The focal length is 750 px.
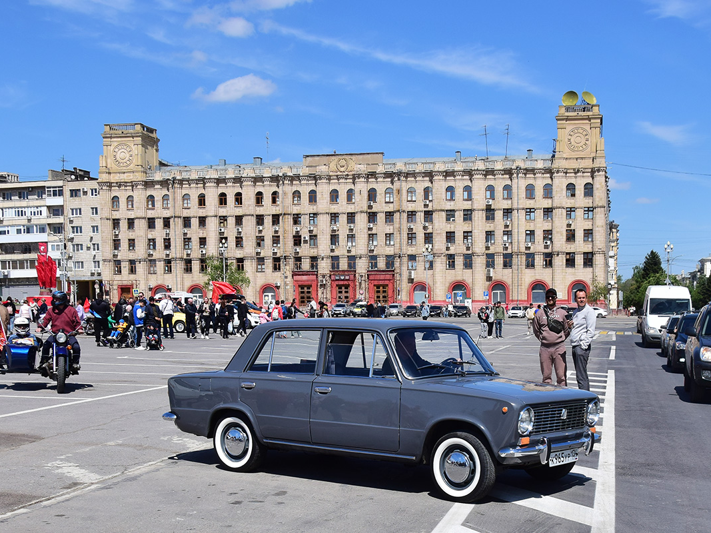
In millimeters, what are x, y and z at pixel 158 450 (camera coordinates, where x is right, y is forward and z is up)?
(-2351, 8965, -2197)

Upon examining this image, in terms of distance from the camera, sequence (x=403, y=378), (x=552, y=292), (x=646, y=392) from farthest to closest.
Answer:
(x=646, y=392) → (x=552, y=292) → (x=403, y=378)

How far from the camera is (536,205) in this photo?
259 feet

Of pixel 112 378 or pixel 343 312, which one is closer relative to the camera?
pixel 112 378

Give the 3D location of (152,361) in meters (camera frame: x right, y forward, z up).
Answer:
(-5.72, 21.24, -2.68)

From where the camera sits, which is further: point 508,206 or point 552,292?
point 508,206

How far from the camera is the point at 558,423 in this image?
6.77 m

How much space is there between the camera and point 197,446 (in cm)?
926

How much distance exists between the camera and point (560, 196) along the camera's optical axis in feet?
256

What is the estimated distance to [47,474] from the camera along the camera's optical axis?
7719mm

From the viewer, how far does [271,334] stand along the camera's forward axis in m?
7.90

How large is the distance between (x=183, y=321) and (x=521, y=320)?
3890cm

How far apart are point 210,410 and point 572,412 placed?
12.1ft

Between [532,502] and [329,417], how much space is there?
201cm

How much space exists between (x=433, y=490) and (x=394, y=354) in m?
1.31

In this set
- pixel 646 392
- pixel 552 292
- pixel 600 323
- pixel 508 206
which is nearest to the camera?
pixel 552 292

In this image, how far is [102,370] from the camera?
725 inches

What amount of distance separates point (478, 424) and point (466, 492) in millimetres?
621

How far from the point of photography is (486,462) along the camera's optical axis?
252 inches

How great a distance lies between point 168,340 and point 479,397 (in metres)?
27.4

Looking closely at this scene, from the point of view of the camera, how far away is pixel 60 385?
45.8ft

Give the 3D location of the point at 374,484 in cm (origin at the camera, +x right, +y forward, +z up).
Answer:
(18, 729, -212)

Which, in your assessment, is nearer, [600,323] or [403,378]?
[403,378]
